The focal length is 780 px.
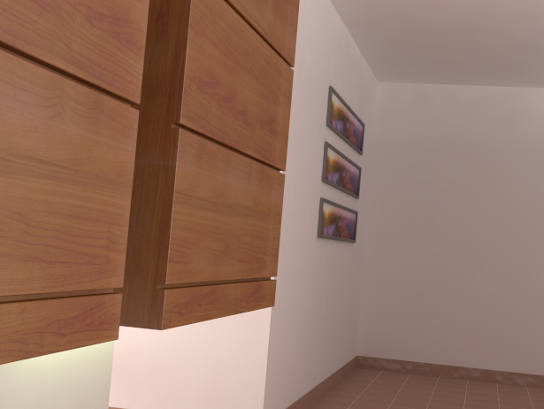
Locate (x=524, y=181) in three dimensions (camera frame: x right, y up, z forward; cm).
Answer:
(213, 20, 650)

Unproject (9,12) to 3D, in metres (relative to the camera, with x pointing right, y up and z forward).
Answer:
(-0.35, 0.26, 1.08)

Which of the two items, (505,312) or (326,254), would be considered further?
(505,312)

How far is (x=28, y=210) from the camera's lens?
115 cm

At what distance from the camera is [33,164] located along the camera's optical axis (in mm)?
1155

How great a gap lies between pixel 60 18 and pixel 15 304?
0.43 metres

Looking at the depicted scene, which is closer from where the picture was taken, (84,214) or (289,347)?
(84,214)

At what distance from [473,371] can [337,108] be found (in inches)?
108

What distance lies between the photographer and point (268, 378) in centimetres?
394

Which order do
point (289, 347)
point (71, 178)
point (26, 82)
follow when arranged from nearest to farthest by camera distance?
point (26, 82)
point (71, 178)
point (289, 347)

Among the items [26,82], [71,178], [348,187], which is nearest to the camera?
[26,82]

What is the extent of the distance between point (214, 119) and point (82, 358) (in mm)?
743

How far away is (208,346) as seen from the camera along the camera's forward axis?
3.98 meters

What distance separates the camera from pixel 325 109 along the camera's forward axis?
4.84m

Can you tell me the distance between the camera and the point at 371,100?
656cm

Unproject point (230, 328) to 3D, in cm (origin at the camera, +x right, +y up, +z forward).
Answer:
(-21, -62, 396)

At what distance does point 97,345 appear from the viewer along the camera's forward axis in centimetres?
218

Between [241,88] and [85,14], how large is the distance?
2.67 ft

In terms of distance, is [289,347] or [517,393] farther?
[517,393]

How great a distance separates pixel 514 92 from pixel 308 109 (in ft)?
9.52

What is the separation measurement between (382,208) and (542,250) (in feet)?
4.56

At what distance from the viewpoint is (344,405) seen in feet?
16.5

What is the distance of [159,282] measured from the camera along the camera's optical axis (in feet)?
5.44
